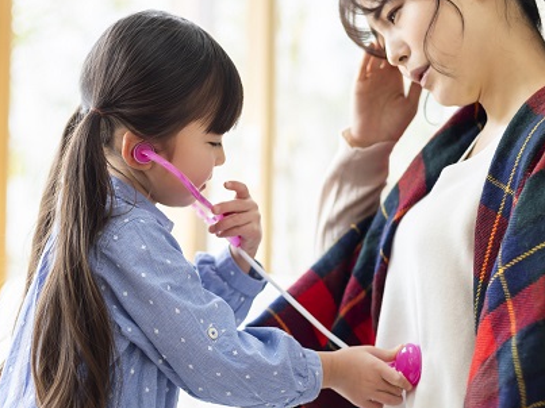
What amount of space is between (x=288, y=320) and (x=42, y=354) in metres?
0.48

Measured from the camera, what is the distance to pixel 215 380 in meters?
1.25

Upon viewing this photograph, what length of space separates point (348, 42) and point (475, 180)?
7.27 feet

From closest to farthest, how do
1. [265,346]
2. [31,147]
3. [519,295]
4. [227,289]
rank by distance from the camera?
1. [519,295]
2. [265,346]
3. [227,289]
4. [31,147]

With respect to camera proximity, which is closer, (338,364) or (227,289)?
(338,364)

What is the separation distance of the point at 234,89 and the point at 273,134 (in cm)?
202

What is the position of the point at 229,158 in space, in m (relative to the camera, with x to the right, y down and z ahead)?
(-0.15, -0.15, 3.45)

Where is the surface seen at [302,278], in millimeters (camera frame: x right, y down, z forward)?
(48, 122, 1643)

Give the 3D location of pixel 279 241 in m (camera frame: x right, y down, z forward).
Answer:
(0.02, 0.13, 3.48)

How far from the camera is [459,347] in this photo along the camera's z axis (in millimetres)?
1270

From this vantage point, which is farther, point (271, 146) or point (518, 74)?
point (271, 146)

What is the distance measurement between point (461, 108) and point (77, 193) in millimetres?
625

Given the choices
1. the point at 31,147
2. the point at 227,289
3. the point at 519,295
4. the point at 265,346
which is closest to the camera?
the point at 519,295

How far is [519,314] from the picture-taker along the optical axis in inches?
42.5

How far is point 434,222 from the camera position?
52.7 inches

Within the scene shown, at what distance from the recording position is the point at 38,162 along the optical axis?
3000 mm

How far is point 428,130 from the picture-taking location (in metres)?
3.36

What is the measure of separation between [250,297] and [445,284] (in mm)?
405

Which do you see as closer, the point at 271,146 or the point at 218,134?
the point at 218,134

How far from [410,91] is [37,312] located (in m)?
0.76

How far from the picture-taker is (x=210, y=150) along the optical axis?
1.43 metres

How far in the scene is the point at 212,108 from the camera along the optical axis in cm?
141

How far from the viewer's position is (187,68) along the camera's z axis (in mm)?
1383
